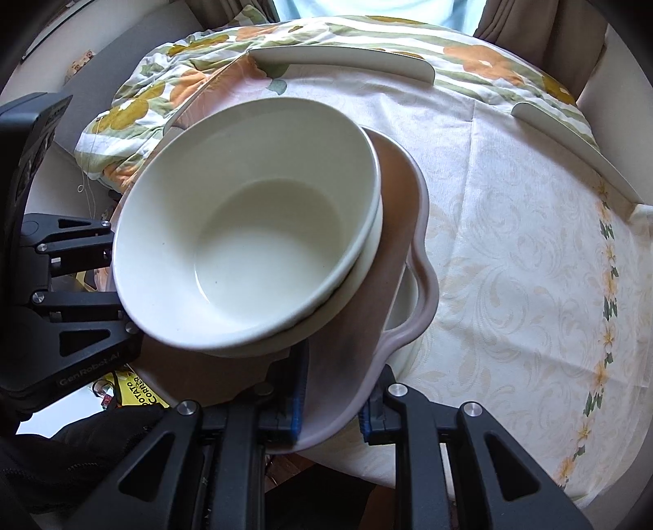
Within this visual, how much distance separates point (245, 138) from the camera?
10.8 centimetres

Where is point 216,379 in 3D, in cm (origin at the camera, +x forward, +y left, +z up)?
(9.3, 4.7, -4.3)

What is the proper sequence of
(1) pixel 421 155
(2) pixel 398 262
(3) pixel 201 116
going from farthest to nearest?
(3) pixel 201 116
(1) pixel 421 155
(2) pixel 398 262

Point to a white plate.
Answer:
(404, 294)

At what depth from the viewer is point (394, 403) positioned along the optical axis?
7.2 cm

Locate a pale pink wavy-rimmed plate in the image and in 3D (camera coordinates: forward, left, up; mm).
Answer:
[392,253], at (94, -25, 9)

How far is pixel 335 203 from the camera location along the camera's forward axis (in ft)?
0.370

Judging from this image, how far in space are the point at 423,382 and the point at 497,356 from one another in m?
0.058

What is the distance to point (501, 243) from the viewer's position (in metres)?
0.160

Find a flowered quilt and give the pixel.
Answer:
(163, 82)

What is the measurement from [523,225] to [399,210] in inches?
5.95

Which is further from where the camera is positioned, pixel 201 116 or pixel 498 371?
pixel 201 116

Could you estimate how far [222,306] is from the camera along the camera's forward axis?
0.362ft

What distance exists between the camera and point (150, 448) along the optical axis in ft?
0.146

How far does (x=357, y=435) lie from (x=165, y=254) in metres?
0.152

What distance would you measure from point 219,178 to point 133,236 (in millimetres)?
56

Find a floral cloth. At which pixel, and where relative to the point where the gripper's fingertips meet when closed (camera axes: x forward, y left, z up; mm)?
[531,253], offset (25, -165, 57)

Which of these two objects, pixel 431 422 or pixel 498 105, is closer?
pixel 431 422

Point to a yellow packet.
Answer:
(139, 391)

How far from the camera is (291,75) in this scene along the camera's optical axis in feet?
0.806

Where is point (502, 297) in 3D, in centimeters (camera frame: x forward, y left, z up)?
(14.9, -12.7, -1.4)

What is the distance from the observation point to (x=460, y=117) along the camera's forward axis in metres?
0.196
